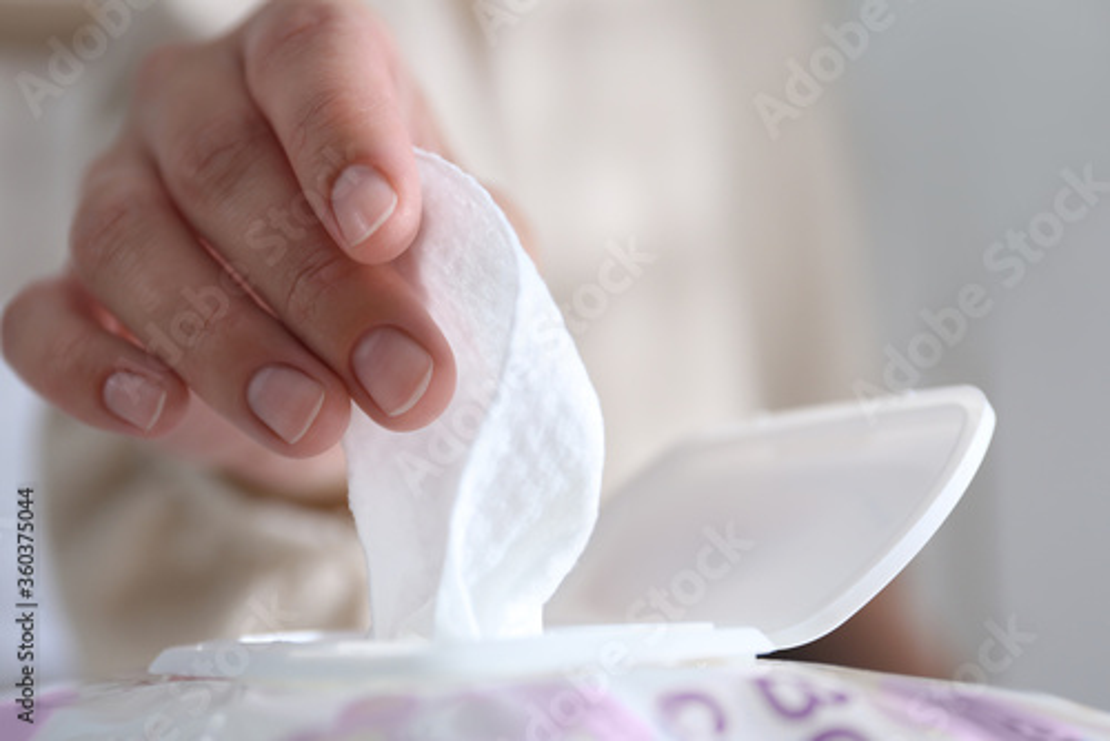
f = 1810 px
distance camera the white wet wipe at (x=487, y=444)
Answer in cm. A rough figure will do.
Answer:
Depth: 28 centimeters.
